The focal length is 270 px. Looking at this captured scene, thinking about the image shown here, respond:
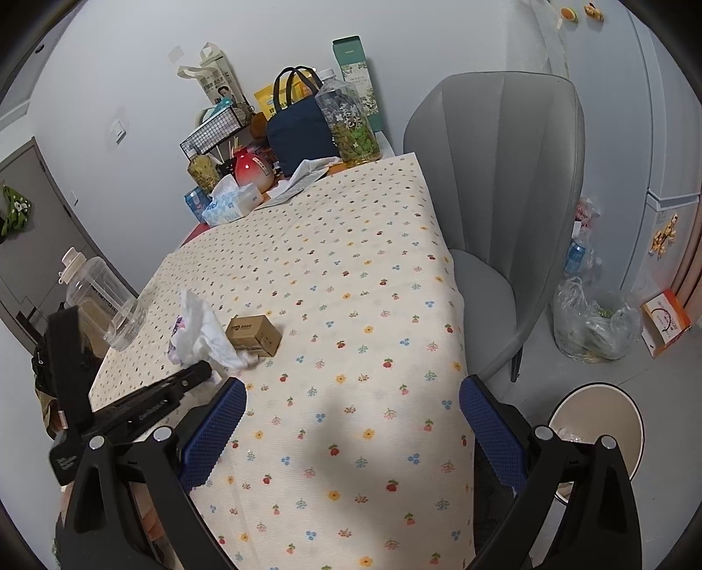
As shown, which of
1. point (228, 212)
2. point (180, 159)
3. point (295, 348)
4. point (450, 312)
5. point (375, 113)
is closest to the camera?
point (450, 312)

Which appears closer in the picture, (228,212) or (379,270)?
(379,270)

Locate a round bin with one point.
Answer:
(597, 434)

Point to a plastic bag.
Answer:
(592, 325)

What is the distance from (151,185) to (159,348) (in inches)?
43.85

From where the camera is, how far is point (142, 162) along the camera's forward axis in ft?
2.809

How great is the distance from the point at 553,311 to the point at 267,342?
954 millimetres

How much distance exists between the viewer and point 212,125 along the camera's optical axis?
68.0 cm

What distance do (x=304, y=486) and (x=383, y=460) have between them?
5.7 centimetres

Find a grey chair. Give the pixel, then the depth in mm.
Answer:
(496,211), 517 mm

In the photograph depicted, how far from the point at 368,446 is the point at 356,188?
1.306ft

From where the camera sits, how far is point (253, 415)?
0.202 m

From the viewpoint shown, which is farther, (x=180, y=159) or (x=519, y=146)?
(x=180, y=159)

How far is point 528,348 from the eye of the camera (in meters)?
0.839

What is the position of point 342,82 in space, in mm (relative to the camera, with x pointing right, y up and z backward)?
(-18, 439, -411)

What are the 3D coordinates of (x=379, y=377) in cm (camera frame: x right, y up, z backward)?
(2.1, -5.5, -18.9)

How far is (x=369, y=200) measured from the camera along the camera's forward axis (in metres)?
0.387

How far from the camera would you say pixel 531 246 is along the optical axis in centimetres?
40.9

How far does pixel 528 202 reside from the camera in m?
0.398

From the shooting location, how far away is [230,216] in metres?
0.556
